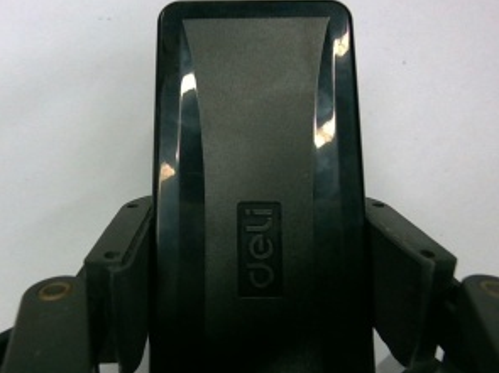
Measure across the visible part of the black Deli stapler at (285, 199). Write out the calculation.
Physical size ≈ 4.4 cm
Edges: (154, 199), (361, 199)
Size in the image = 361 - 154 = 207 px
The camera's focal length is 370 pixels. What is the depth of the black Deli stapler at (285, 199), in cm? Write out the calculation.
Distance from the camera = focal length * physical size / size in the image = 370 * 4.4 / 207 = 7.9 cm
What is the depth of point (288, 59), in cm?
8.2
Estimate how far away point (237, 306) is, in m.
0.08
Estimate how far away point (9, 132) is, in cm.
13.5
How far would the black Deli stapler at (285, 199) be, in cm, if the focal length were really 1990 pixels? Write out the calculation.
Distance from the camera = focal length * physical size / size in the image = 1990 * 4.4 / 207 = 42.3 cm
